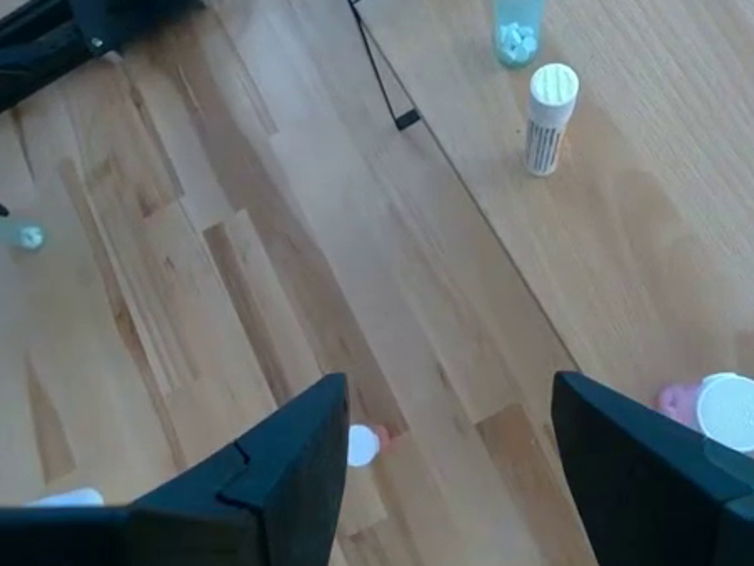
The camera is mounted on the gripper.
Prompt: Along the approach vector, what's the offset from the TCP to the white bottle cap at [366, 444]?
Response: 8.0 inches

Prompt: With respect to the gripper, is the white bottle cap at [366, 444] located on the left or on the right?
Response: left

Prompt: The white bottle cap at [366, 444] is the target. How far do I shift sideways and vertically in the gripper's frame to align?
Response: 1.5 inches to the left, 6.2 inches down

